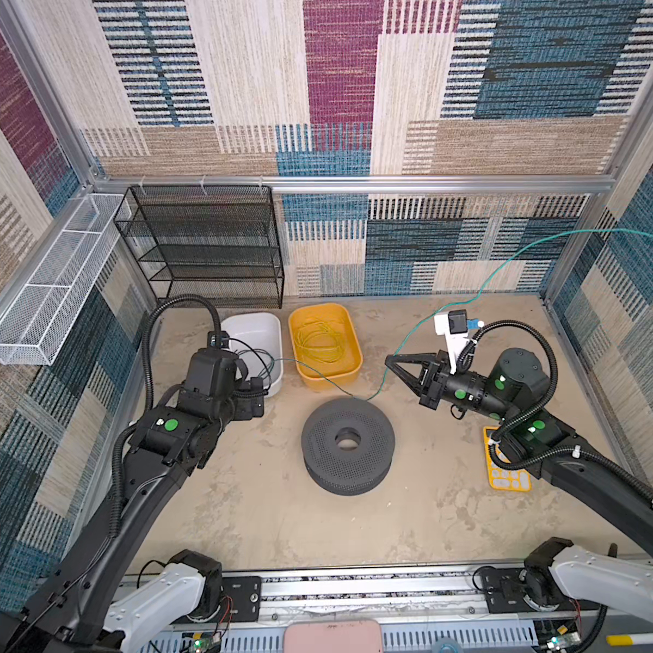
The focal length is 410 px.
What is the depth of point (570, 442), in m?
0.555
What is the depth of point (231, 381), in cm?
57.6
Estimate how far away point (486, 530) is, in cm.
81.9
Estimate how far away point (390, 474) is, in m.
0.898
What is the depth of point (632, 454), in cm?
94.5
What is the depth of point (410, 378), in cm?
66.6
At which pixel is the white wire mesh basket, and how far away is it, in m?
(33, 332), 0.709 m
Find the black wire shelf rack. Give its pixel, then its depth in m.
(204, 246), 1.130 m
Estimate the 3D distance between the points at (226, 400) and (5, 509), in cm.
44.8
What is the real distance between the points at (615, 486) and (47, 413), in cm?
94.8
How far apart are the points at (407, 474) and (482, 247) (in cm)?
66.1
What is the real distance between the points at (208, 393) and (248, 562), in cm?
42.8
